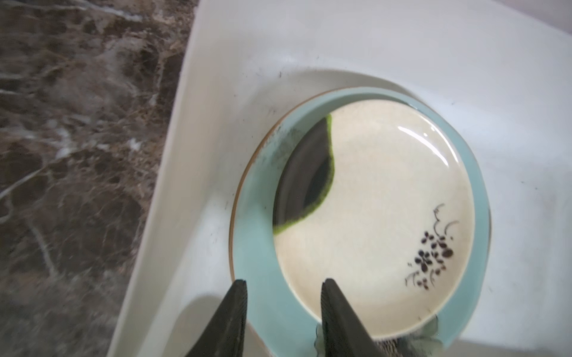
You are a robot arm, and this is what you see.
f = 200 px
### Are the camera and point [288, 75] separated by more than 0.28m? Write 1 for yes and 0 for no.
0

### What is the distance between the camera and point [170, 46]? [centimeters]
15cm

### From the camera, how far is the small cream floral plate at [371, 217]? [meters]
0.15m

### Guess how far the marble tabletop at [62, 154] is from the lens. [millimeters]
136mm

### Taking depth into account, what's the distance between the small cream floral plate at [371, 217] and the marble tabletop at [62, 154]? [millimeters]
221mm

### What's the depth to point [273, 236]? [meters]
0.14m

